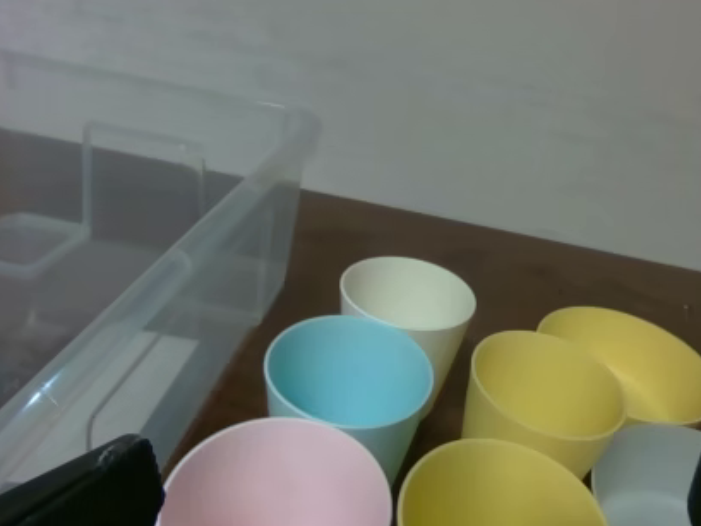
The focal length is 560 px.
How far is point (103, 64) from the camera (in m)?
0.578
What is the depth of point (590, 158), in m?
0.566
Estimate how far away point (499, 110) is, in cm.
55.3
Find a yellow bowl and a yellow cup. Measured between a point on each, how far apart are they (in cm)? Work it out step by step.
Yellow bowl: at (545, 396), depth ≈ 31.1 cm
Yellow cup: at (664, 372), depth ≈ 39.5 cm
Difference in the image plane ≈ 10.4 cm
Depth difference = 39.5 - 31.1 = 8.4 cm
Straight-line distance = √(difference in the image plane² + depth difference²) = √(10.4² + 8.4²) = 13.4 cm
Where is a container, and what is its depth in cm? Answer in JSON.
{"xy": [88, 191], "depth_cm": 43.8}
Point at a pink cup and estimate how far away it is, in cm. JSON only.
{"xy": [275, 516], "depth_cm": 23.6}
